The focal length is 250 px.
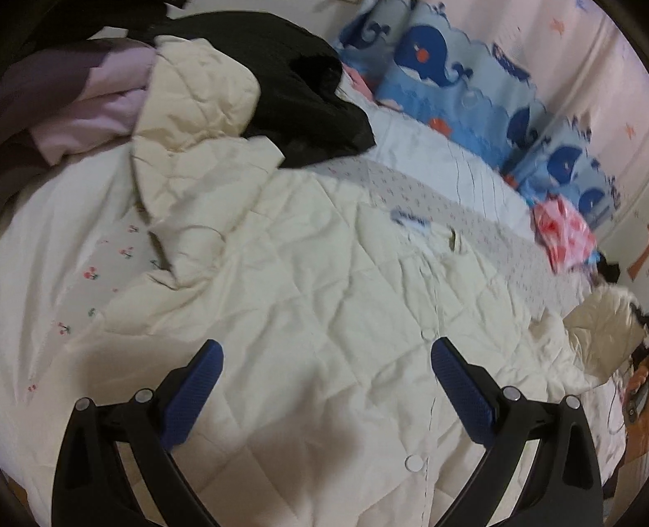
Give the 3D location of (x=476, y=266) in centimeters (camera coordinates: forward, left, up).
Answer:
(35.6, -24.3, -0.4)

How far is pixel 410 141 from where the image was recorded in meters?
0.641

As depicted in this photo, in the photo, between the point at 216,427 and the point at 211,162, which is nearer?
the point at 216,427

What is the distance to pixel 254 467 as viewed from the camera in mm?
121

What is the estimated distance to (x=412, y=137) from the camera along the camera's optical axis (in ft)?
2.178

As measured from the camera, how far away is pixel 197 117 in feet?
0.748

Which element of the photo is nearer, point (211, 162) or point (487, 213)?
point (211, 162)

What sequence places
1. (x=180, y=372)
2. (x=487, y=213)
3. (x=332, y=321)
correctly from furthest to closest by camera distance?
(x=487, y=213) → (x=332, y=321) → (x=180, y=372)

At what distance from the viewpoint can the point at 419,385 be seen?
0.196 m

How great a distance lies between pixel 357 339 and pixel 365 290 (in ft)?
0.188

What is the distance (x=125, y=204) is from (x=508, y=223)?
0.875 m

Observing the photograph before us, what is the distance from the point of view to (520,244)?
0.558 meters

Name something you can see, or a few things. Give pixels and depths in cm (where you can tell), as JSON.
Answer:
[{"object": "black garment", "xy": [300, 99], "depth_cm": 30.9}, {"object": "pink checked cloth", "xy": [567, 230]}, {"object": "cherry-print bedsheet", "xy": [103, 267]}]

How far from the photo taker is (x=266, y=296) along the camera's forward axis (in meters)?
0.212

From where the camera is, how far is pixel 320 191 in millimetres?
323

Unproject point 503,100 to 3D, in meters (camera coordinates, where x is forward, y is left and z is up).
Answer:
(0.641, -0.690, 0.641)

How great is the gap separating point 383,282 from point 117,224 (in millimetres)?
285

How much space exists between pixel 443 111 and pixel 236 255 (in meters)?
0.922
